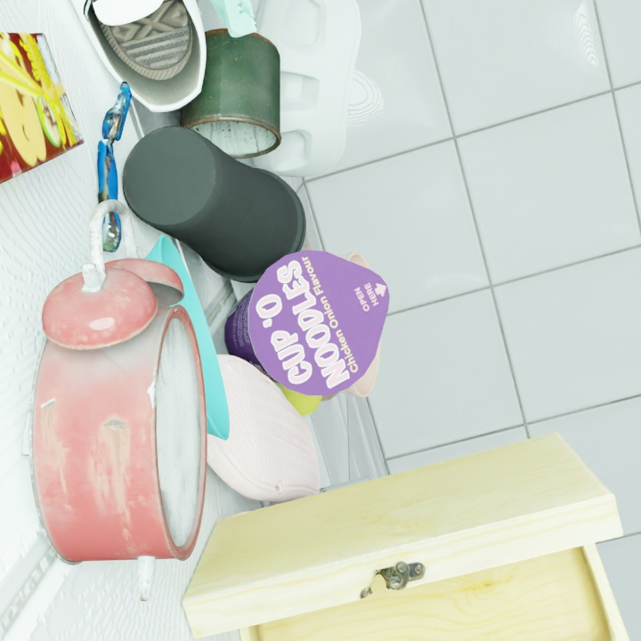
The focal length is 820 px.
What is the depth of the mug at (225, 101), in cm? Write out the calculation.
Opposite edges: (227, 29), (227, 154)
Actual size across the line of sight ≈ 10.6 cm
Size in pixels = 154 - 29 = 125 px
Depth = focal length * actual size / size in pixels = 820 * 10.6 / 125 = 69.5 cm
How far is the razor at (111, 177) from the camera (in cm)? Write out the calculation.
Opposite edges: (121, 82), (109, 252)
Actual size across the line of sight ≈ 11.0 cm
Size in pixels = sqrt((121 - 109)^2 + (252 - 82)^2) = 170 px
Depth = focal length * actual size / size in pixels = 820 * 11.0 / 170 = 53.1 cm
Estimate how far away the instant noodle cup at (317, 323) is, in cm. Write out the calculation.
Opposite edges: (227, 326), (384, 325)
Actual size across the line of sight ≈ 14.2 cm
Size in pixels = sqrt((384 - 227)^2 + (326 - 325)^2) = 157 px
Depth = focal length * actual size / size in pixels = 820 * 14.2 / 157 = 74.2 cm
